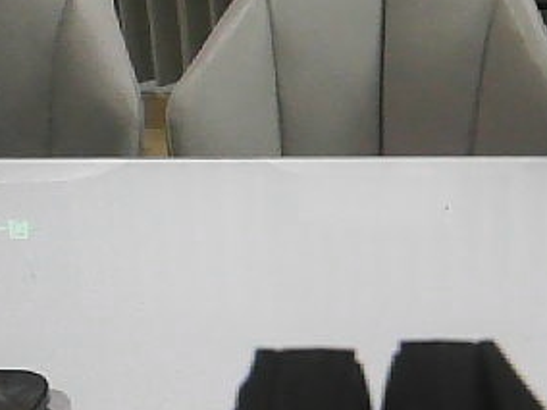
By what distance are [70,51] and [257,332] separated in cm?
67.6

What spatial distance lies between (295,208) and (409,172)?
0.418 ft

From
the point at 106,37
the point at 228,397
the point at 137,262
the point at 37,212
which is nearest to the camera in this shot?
the point at 228,397

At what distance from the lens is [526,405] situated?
104 mm

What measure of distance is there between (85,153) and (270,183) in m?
0.379

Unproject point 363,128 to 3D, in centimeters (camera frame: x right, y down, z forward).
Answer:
(11.2, -9.7, 118.3)

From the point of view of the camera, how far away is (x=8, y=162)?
93.7 centimetres

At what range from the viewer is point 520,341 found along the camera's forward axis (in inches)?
21.90

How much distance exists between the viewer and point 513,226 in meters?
0.721

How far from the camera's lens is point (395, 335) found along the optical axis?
1.878ft

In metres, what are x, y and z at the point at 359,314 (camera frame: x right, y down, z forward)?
(0.054, 0.069, 0.599)

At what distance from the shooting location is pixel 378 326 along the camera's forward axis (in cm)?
58.4

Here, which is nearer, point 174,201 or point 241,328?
point 241,328

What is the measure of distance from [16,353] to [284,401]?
0.500 metres

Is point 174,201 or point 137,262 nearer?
point 137,262

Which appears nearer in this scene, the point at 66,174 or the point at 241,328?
the point at 241,328

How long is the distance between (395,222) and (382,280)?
0.339 feet

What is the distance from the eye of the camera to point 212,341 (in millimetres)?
578

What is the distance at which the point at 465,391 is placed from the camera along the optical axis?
11.1cm

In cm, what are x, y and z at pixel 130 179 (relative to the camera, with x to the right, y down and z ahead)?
(-12.9, -2.3, 87.0)

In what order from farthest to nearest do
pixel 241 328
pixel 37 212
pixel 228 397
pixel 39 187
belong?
pixel 39 187 > pixel 37 212 > pixel 241 328 > pixel 228 397

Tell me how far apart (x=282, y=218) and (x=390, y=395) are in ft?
2.121

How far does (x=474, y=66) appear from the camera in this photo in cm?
111.5
